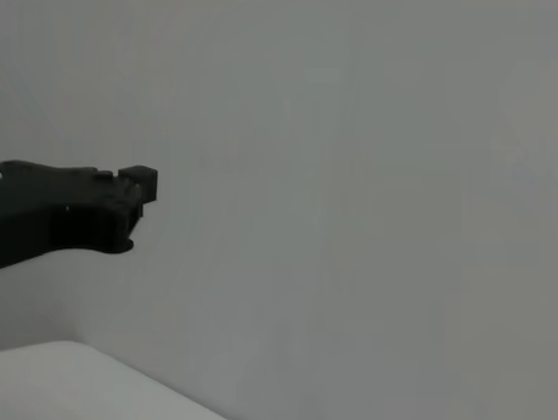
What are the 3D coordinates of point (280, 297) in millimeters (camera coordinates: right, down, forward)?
(1, 73, 617)

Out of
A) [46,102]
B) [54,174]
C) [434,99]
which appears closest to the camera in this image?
[54,174]

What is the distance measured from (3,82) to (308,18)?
1.387 ft

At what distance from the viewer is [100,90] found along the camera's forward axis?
73.9 cm

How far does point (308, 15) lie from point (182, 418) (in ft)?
1.186

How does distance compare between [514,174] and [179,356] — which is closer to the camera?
[514,174]

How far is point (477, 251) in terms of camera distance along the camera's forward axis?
1.645 feet

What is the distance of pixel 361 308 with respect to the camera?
22.28 inches

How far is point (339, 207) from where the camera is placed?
1.880ft

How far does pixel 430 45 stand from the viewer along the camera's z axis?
51.3 cm

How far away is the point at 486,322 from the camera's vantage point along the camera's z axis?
19.68 inches

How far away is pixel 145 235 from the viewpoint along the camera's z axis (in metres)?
0.714

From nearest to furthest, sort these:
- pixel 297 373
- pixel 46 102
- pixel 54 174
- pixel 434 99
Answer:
pixel 54 174 → pixel 434 99 → pixel 297 373 → pixel 46 102

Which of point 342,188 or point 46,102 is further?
point 46,102

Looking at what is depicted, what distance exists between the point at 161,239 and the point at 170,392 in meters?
0.145

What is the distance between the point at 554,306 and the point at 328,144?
20.7 centimetres

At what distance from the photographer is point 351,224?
0.567m

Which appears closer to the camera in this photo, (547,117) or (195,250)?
(547,117)

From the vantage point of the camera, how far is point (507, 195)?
1.589 feet

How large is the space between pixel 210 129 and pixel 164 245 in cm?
12.3

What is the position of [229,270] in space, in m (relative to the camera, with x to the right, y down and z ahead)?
(-0.044, 0.054, 0.651)

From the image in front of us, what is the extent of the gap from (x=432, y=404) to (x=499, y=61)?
9.69 inches

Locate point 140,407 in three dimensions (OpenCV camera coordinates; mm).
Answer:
(-123, 175, 670)
